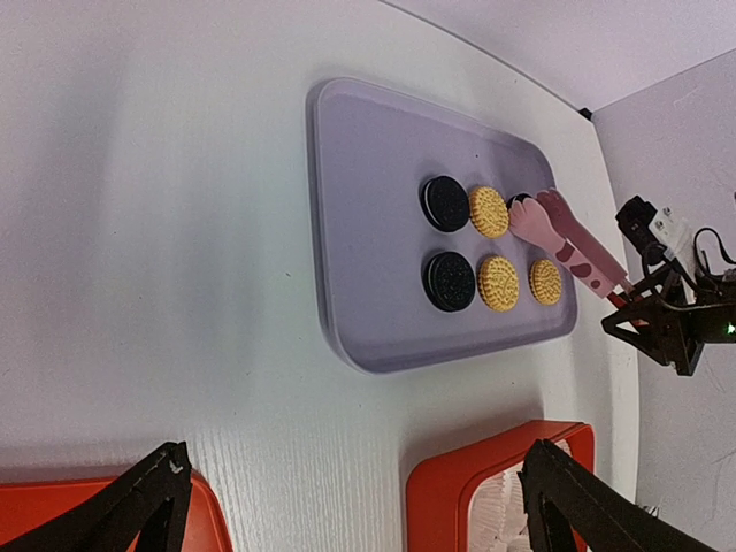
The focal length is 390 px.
Input: If the gripper closed right now aiming at the dark cookie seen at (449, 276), on which side of the dark cookie, from the camera's view, would the gripper close, right or left?
Output: Left.
Input: If someone slid the dark cookie farther out on the gripper's same side, would it move right or left as seen by the camera?
Output: Right.
